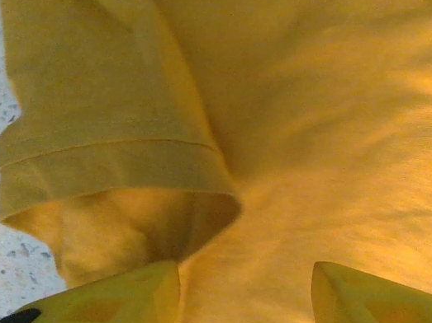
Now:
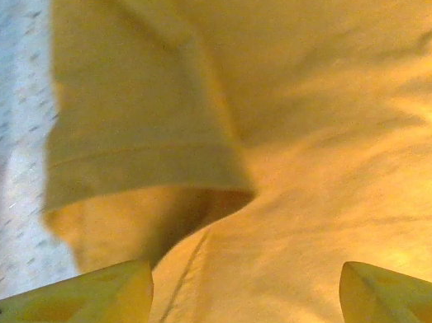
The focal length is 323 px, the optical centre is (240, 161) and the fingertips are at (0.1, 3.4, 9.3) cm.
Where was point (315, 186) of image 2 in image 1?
[310, 178]
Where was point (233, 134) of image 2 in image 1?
[206, 125]
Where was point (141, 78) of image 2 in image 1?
[95, 65]
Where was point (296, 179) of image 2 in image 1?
[289, 170]
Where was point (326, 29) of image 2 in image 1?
out of view
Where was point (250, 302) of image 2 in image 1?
[239, 309]
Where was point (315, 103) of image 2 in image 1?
[308, 80]
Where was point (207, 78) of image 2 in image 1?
[170, 59]
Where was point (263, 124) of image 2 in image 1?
[247, 108]
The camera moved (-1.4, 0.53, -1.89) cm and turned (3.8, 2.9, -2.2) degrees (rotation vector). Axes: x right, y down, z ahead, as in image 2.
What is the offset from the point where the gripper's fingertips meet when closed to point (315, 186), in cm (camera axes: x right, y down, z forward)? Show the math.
In image 1: (310, 178)
Lens distortion: small
Corrected for the turn = (310, 178) rotated by (-3.8, -2.9, 2.2) degrees = (292, 202)
Parallax in x = 292 - 315 = -23 px
Pixels from centre = 292 - 240 = 52 px
Depth = (focal length × move right - pixels from centre × move ahead) / parallax = (323 × (-1.4) - 52 × (-1.89)) / (-23) = (-452.2 - (-98.28)) / (-23) = -353.92 / (-23) = 15.4 cm
Right of the camera = (x - centre x) × depth / focal length = (315 - 240) × 15.4 / 323 = 3.6 cm
Down from the camera = (y - centre y) × depth / focal length = (186 - 161) × 15.4 / 323 = 1.2 cm
Offset = (right, down, depth) - fingertips = (3.6, 1.2, 15.4) - (0.1, 3.4, 9.3) = (3.5, -2.2, 6.1) cm
Between the fingers? no
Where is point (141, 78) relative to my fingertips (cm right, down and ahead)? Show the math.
In image 1: (95, 65)
Lens distortion: small
Corrected for the turn = (95, 65) rotated by (-3.8, -2.9, 2.2) degrees = (81, 80)
Parallax in x = 81 - 141 = -60 px
Pixels from centre = 81 - 240 = -159 px
Depth = (focal length × move right - pixels from centre × move ahead) / parallax = (323 × (-1.4) - (-159) × (-1.89)) / (-60) = (-452.2 - 300.51) / (-60) = -752.71 / (-60) = 12.5 cm
Right of the camera = (x - centre x) × depth / focal length = (141 - 240) × 12.5 / 323 = -3.8 cm
Down from the camera = (y - centre y) × depth / focal length = (78 - 161) × 12.5 / 323 = -3.2 cm
Offset = (right, down, depth) - fingertips = (-3.8, -3.2, 12.5) - (0.1, 3.4, 9.3) = (-3.9, -6.6, 3.2) cm
Between the fingers? no
